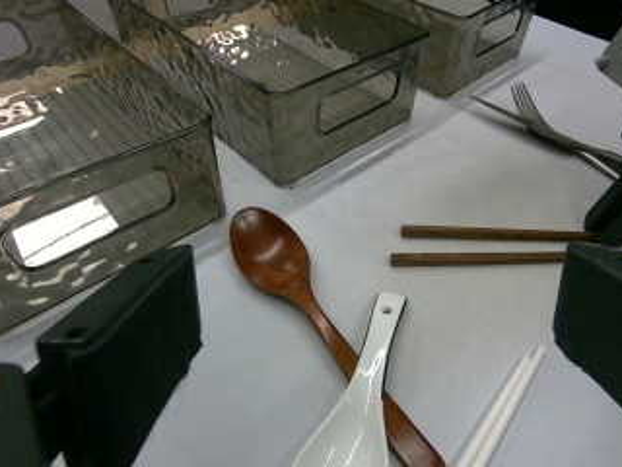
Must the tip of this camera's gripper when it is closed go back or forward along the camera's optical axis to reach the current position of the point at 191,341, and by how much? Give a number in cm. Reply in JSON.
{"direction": "back", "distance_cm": 2.3}

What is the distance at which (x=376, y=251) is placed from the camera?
27.3 centimetres

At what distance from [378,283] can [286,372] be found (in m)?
0.077

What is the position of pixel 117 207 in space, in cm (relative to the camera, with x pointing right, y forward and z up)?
(-13.1, 29.9, 1.8)

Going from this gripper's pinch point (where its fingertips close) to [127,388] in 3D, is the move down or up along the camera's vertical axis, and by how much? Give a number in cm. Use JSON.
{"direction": "down", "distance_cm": 1.7}

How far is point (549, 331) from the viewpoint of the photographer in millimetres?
231

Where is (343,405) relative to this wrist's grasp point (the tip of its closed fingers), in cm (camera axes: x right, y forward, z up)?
(-0.3, 8.6, -7.4)

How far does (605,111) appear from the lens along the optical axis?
0.384 meters

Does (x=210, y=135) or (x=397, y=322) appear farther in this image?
(x=210, y=135)

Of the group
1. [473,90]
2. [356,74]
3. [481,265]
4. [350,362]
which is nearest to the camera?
[350,362]

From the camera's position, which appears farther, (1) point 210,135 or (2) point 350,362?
(1) point 210,135

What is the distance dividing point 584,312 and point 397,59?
0.888 ft

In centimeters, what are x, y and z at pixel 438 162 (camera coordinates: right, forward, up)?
(10.3, 33.4, 5.7)

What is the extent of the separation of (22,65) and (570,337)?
46.9cm

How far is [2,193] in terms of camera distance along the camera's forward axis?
30.9cm

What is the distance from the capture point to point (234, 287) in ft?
0.843

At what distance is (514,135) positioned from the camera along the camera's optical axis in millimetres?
359

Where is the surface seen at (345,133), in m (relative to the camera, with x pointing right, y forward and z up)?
(0.026, 0.320, 0.076)

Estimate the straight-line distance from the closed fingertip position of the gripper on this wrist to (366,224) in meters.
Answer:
0.179

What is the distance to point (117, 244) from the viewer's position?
24.8 cm

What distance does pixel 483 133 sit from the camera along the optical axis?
0.362 meters

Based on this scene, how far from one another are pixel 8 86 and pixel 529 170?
457 millimetres

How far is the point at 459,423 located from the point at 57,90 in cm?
42.7

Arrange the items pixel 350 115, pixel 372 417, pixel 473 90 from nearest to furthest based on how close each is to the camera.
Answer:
pixel 372 417
pixel 350 115
pixel 473 90

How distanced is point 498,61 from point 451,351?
338mm

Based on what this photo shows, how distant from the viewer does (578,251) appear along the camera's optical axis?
3.16 inches

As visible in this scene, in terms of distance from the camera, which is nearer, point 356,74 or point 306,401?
point 306,401
